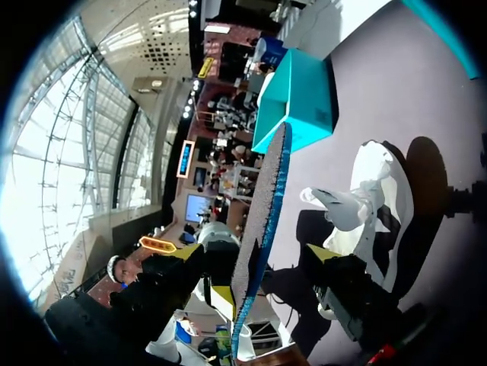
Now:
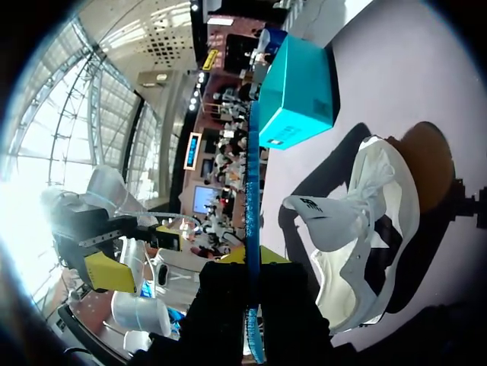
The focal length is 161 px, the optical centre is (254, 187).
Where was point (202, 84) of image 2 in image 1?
[196, 92]
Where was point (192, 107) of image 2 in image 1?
[186, 115]
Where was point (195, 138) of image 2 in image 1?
[189, 146]
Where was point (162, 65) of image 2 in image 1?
[158, 72]
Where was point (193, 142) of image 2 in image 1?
[186, 151]
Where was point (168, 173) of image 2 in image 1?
[160, 181]
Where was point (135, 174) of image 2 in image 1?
[127, 180]
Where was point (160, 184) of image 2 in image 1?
[153, 192]
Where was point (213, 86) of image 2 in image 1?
[207, 94]
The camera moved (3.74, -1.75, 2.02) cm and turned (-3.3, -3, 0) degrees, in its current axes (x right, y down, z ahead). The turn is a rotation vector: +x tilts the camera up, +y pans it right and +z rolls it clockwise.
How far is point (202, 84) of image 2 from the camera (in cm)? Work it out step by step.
Match in image 1: (196, 92)
Lens distortion: too large to triangulate
Estimated depth ≈ 522.7 cm
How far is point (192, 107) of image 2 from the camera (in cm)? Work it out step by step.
Match in image 1: (186, 115)
Lens distortion: too large to triangulate
Estimated depth ≈ 564.9 cm
